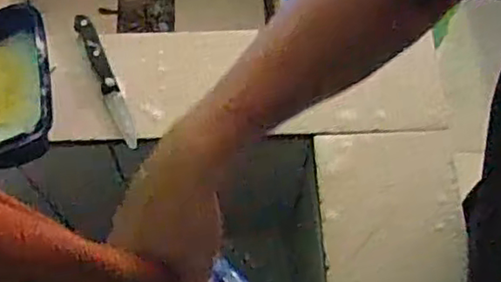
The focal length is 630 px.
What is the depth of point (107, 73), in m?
0.673
